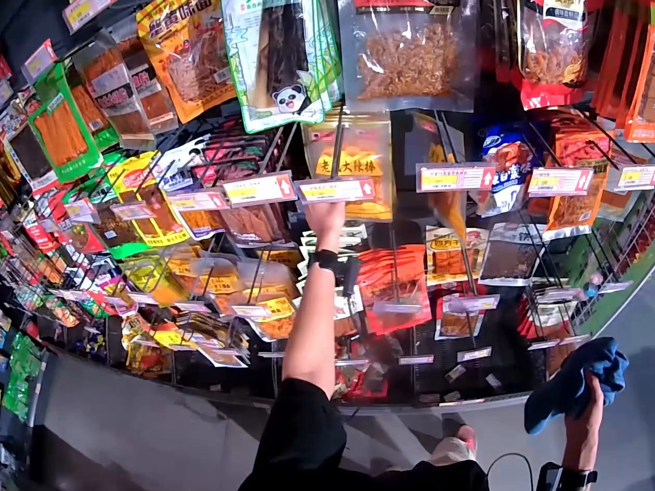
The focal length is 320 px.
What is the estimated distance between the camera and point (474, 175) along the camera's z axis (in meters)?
0.360

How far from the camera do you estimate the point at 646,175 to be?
0.300m

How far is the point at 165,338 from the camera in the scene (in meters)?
1.200

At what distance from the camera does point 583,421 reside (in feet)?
1.074

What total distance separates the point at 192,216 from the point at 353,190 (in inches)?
18.94

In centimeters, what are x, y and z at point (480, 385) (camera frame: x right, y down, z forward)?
(68.6, 66.3, 126.5)

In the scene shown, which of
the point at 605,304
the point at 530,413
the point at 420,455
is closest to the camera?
the point at 530,413

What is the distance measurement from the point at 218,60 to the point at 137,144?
0.240 metres

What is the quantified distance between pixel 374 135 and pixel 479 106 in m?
0.206

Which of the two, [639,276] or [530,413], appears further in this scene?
[639,276]

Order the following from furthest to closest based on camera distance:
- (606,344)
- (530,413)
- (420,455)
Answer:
(420,455) > (530,413) > (606,344)

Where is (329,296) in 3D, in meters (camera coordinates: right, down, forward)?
(0.003, 0.082, 0.517)

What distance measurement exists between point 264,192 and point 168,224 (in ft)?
1.595

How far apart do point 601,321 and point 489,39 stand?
96.9 centimetres

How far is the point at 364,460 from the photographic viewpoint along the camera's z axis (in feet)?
4.609

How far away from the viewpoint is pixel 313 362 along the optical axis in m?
0.420

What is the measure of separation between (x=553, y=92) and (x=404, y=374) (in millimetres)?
1270

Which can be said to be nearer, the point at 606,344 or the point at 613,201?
the point at 606,344

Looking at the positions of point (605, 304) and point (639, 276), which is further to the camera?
point (605, 304)

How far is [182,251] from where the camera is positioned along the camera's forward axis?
924mm

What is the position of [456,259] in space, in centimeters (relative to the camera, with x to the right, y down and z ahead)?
(36.0, 4.2, 85.2)

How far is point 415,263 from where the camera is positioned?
742mm

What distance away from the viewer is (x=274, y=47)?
1.230 ft
